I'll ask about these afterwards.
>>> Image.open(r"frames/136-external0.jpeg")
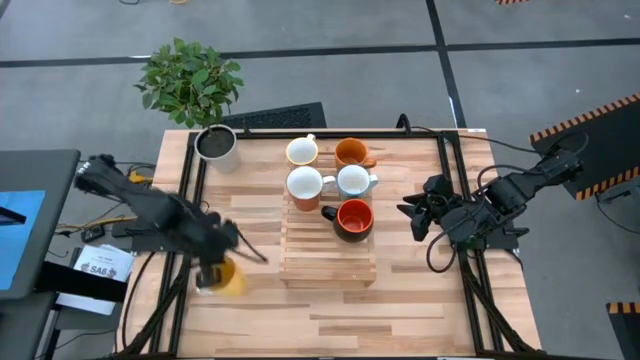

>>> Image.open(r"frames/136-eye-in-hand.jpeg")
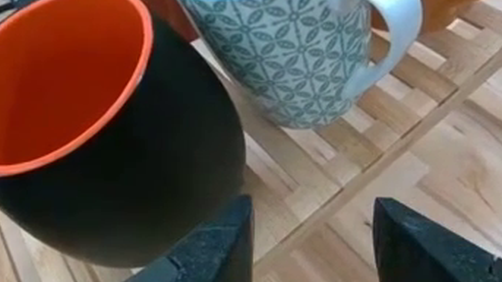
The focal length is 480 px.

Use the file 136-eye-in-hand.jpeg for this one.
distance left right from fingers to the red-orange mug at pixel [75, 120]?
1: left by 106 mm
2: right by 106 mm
1
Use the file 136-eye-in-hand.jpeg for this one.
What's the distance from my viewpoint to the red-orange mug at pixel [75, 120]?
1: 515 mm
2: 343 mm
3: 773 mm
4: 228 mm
4
